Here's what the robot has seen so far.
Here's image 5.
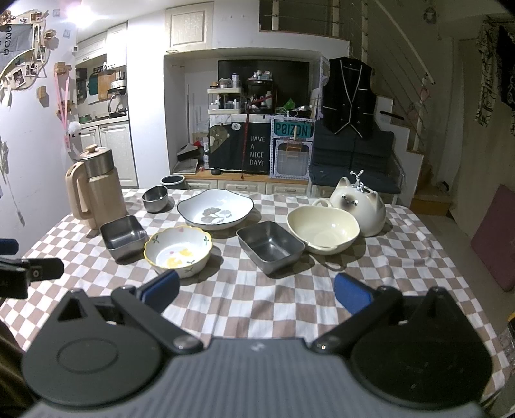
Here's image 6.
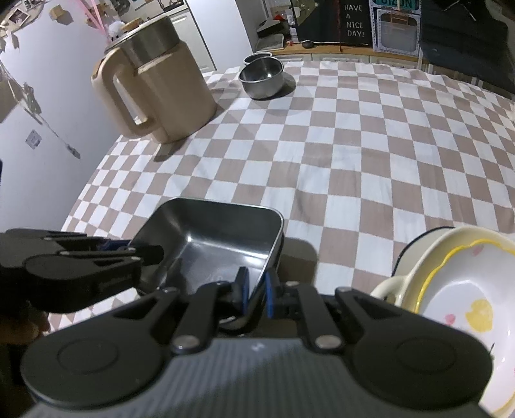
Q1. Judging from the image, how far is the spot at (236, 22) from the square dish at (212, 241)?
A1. Roughly 2.055 m

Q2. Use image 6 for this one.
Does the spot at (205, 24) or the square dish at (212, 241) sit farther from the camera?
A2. The spot at (205, 24)

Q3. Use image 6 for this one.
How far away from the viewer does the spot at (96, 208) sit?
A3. Roughly 0.364 m

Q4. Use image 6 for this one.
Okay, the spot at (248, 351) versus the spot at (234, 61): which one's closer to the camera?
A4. The spot at (248, 351)

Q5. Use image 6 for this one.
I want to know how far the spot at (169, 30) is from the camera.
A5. Roughly 0.264 m

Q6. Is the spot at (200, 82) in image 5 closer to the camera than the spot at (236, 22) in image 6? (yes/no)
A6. No

